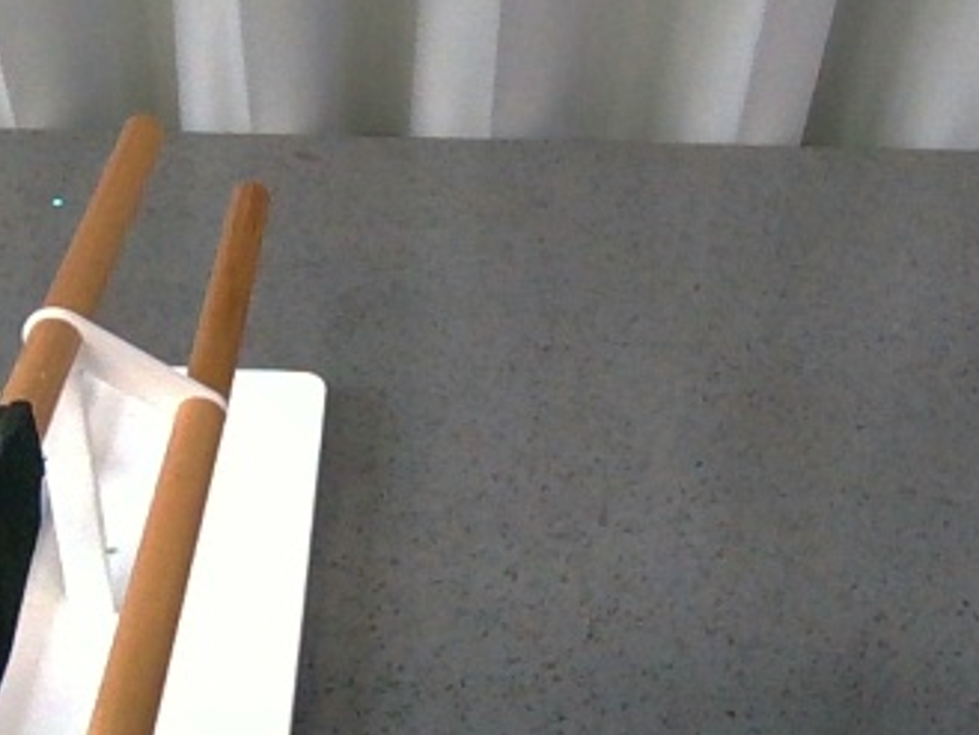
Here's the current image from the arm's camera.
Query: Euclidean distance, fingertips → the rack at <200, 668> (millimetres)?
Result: The rack at <200, 668> is 330mm away.
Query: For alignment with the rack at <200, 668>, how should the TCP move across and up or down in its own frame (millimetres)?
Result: Go 76mm to the left and 261mm down.
